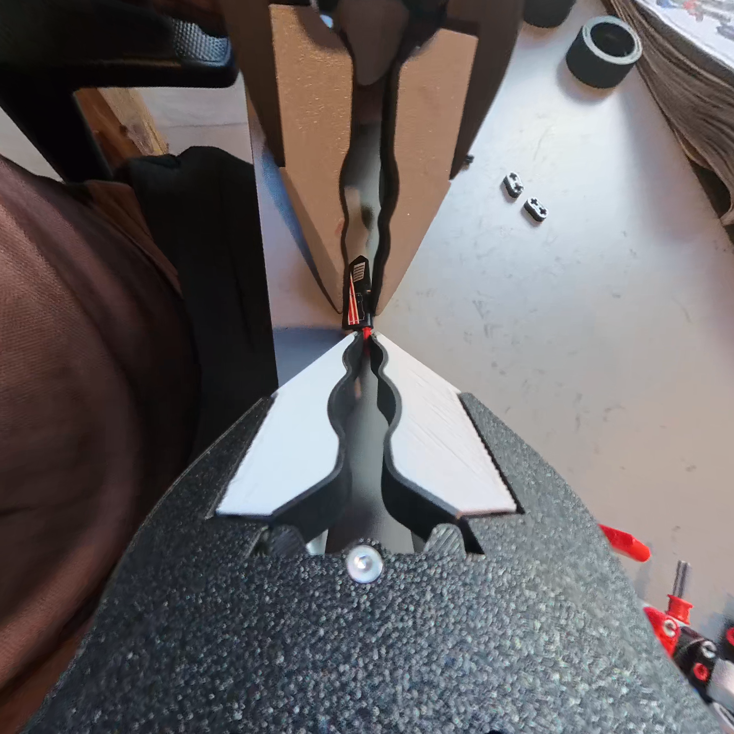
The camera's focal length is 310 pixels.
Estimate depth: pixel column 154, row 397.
~18.0 cm
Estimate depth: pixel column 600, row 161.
~19.6 cm
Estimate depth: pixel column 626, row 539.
~12.7 cm
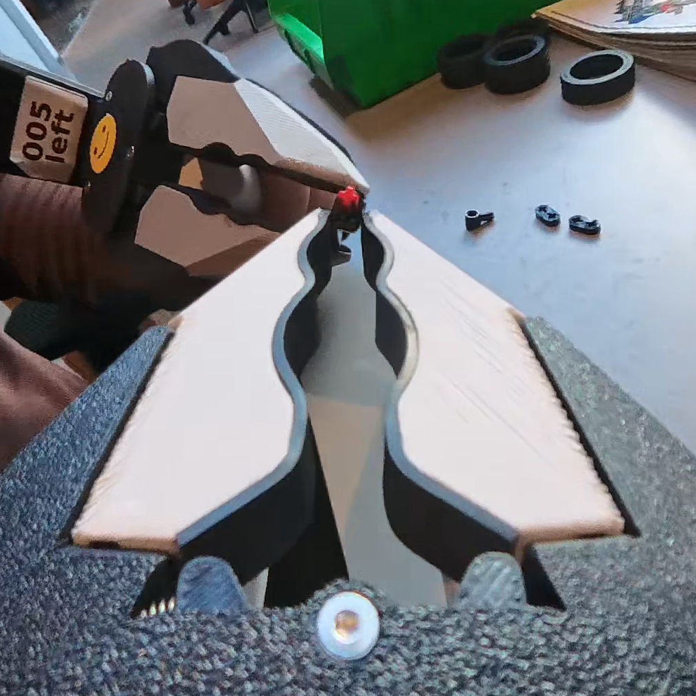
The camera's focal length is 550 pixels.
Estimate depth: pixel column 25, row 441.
~25.3 cm
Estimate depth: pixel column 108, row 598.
~6.2 cm
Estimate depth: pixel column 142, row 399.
~8.3 cm
